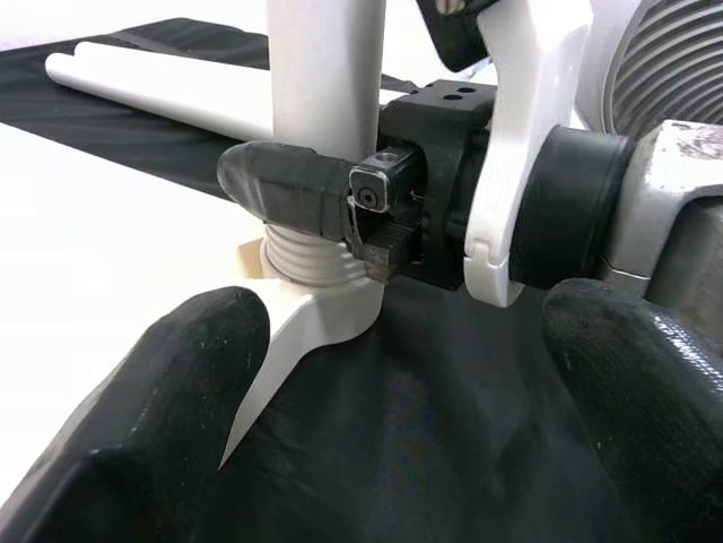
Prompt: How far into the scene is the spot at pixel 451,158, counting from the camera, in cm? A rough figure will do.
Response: 11 cm.

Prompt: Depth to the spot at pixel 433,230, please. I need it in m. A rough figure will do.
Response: 0.12 m.

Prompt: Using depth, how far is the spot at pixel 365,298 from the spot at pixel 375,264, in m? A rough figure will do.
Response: 0.05 m.

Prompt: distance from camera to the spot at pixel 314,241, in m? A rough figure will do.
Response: 0.15 m.

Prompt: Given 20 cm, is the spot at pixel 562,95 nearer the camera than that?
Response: Yes.

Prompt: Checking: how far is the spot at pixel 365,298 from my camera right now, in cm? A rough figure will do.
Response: 17 cm.

